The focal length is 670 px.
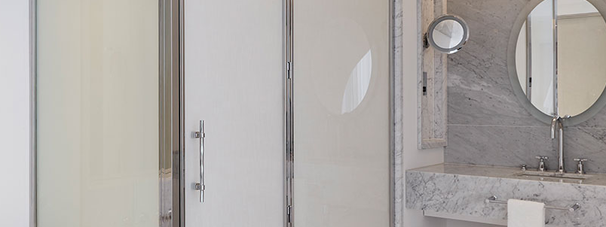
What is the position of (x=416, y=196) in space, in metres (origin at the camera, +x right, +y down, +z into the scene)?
(0.62, 0.47, 3.84)

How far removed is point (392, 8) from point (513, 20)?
2.70ft

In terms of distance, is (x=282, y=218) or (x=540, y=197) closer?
(x=282, y=218)

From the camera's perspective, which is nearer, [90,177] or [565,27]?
[90,177]

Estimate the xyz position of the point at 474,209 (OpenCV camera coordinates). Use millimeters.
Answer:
(901, 519, 3704)

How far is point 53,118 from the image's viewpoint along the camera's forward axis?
104 inches

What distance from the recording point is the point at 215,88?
2.59 meters

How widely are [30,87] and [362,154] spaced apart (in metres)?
1.68

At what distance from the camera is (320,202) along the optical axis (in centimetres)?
318

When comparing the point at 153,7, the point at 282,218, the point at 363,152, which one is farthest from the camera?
the point at 363,152

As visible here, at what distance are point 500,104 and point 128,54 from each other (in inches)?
97.5

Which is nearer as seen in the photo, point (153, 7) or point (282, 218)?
point (153, 7)

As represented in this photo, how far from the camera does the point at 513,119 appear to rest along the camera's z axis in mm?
4118

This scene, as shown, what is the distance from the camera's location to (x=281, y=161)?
2.95 meters

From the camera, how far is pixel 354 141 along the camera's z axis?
3423 millimetres

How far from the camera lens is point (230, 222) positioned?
2653mm

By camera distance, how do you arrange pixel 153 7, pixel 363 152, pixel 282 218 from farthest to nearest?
pixel 363 152 → pixel 282 218 → pixel 153 7

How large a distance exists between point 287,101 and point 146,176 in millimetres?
780

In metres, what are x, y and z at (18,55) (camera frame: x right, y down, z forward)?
(-1.19, -0.25, 2.67)

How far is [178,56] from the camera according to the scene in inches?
94.9

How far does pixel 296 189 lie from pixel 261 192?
0.84 feet

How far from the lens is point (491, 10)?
420 centimetres

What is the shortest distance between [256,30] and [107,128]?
74 cm
